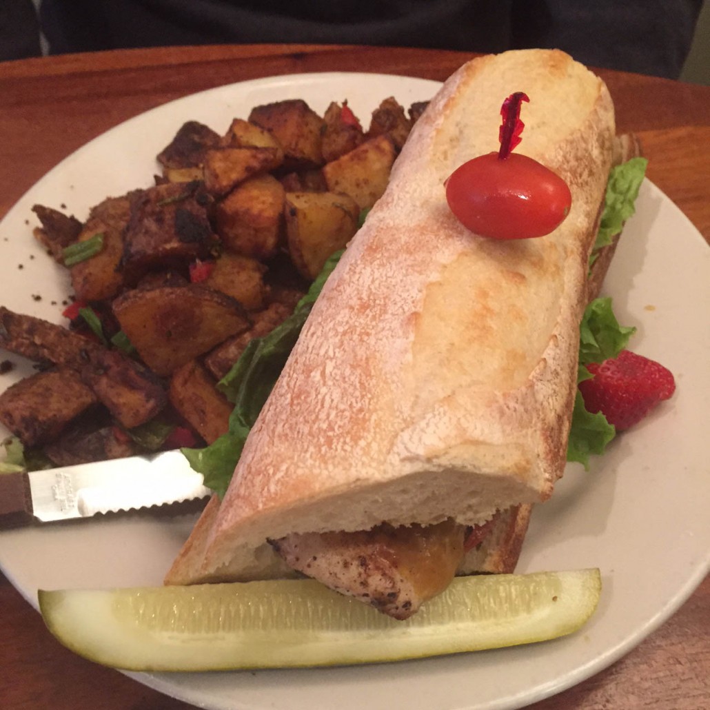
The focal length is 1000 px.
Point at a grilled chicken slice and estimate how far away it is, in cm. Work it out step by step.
Position in the image: (380, 563)
Edges: (277, 551), (457, 564)
Apparent span = sqrt((457 - 277)^2 + (564 - 551)^2) = 180 px
Real span ≈ 4.4 cm
Depth = focal length * real span / apparent span = 1000 * 4.4 / 180 = 24.4 cm
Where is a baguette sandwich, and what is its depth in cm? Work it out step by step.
Position in the image: (429, 364)
Edges: (318, 577), (583, 67)
Apparent span = sqrt((583 - 318)^2 + (577 - 67)^2) = 575 px
Real span ≈ 14.1 cm
Depth = focal length * real span / apparent span = 1000 * 14.1 / 575 = 24.5 cm
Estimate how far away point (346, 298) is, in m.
0.259
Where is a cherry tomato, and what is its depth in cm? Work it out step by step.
Position in the image: (507, 196)
Edges: (447, 188), (570, 205)
Apparent span = sqrt((570 - 447)^2 + (205 - 188)^2) = 124 px
Real span ≈ 3.0 cm
Depth = focal length * real span / apparent span = 1000 * 3.0 / 124 = 24.2 cm
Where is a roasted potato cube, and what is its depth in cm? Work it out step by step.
Position in the image: (176, 322)
Edges: (121, 327), (247, 318)
Apparent span = sqrt((247 - 121)^2 + (327 - 318)^2) = 126 px
Real span ≈ 3.7 cm
Depth = focal length * real span / apparent span = 1000 * 3.7 / 126 = 29.4 cm
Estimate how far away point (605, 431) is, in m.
0.279
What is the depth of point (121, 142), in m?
0.354
